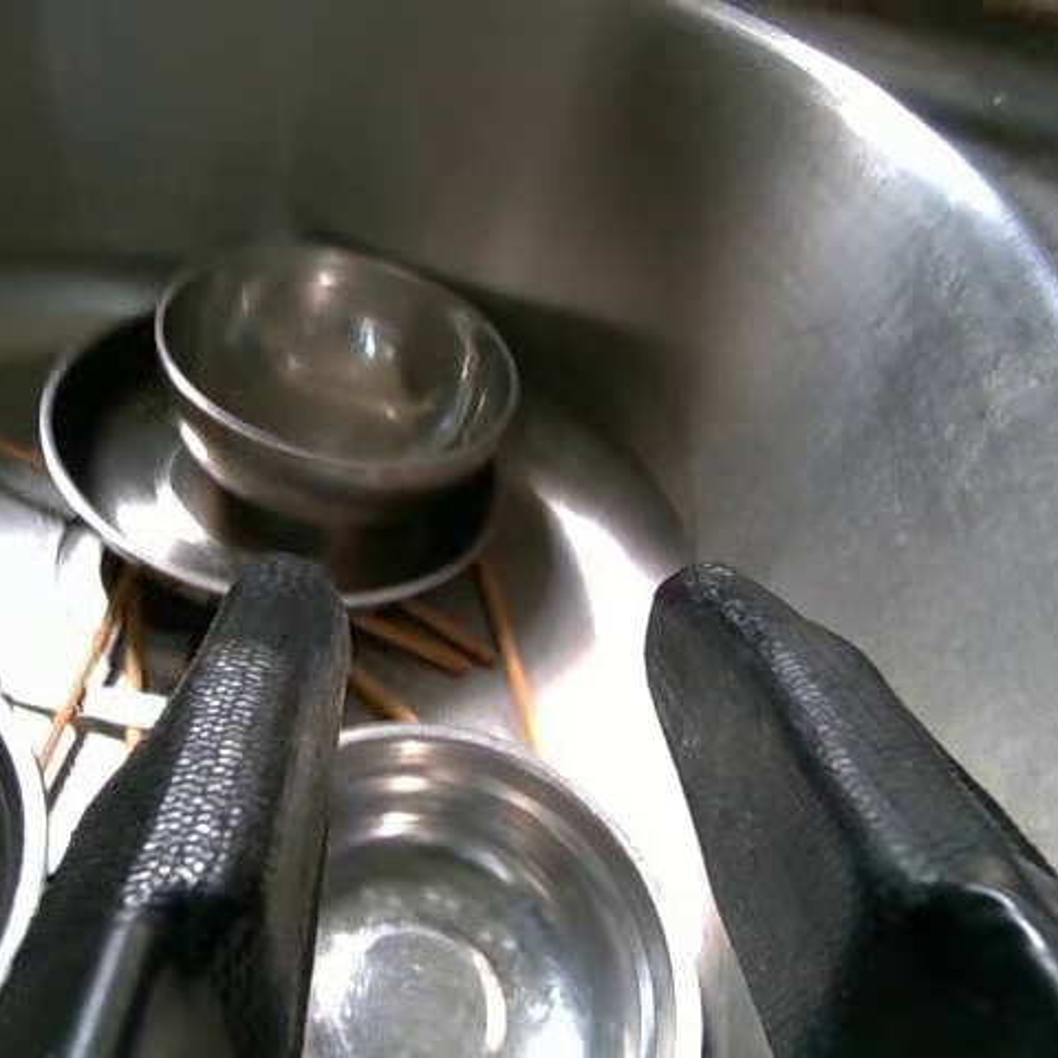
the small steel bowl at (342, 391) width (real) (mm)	142
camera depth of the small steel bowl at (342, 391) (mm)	401
